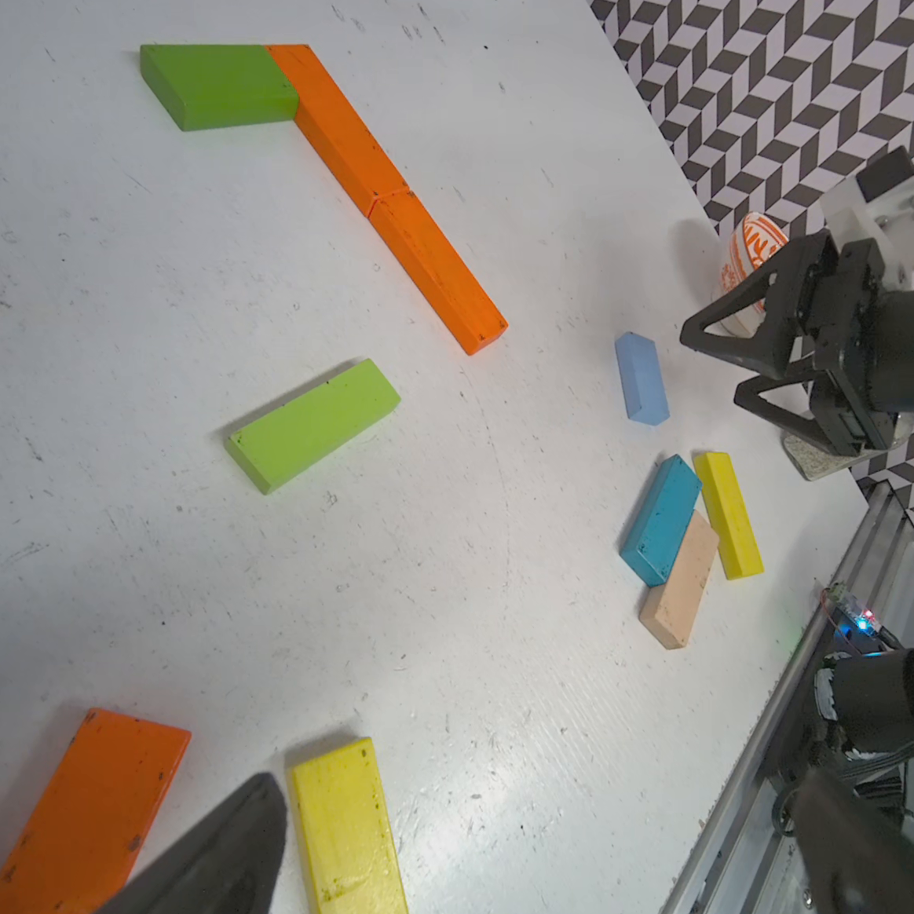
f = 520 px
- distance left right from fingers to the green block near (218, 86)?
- Something like 0.144 meters left.
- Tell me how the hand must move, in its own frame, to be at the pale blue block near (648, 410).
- Go 0.094 meters right, 0.037 meters down and 0.298 meters forward.
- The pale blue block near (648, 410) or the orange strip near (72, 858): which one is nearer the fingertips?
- That's the orange strip.
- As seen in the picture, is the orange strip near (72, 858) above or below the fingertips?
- The orange strip near (72, 858) appears below the fingertips in the picture.
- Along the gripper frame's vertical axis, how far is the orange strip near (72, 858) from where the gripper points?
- In the end effector's frame, the vertical correction needed to align with the orange strip near (72, 858) is 0.066 meters down.
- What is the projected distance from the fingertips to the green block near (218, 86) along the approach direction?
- The green block near (218, 86): 0.245 meters.
